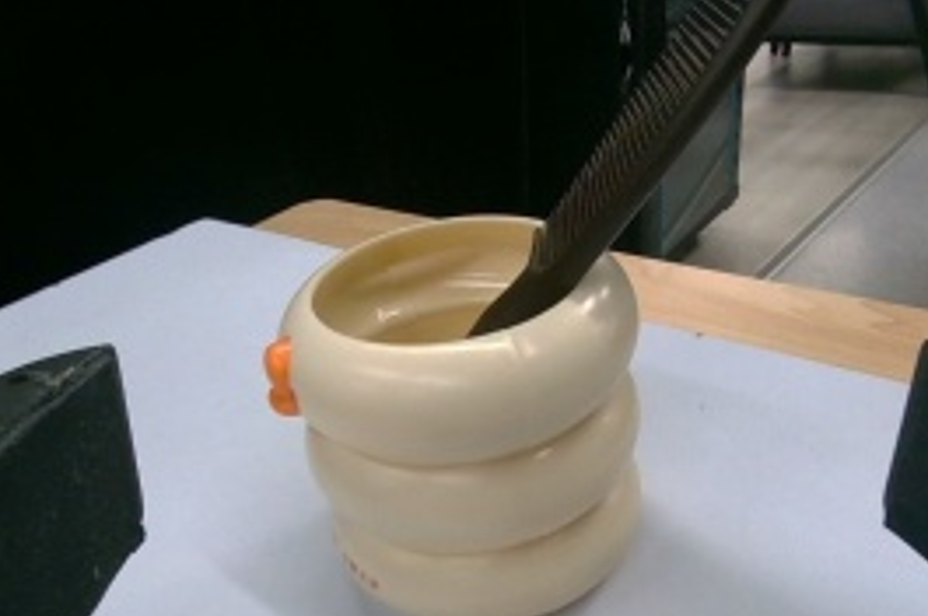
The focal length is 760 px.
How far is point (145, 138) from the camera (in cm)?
120.7
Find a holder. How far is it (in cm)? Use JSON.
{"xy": [478, 439], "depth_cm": 18.7}
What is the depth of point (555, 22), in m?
1.31
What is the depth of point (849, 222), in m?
2.03
